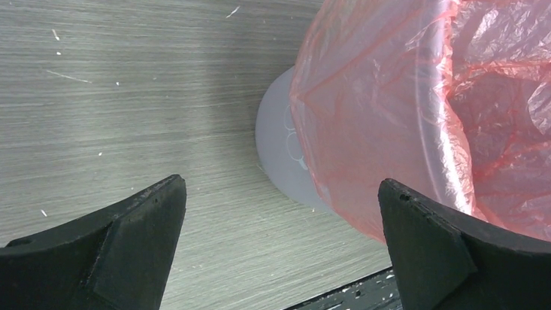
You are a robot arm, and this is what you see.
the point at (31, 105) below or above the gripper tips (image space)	above
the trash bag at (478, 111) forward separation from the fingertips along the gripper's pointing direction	16.3 centimeters
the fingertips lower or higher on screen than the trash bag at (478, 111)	lower
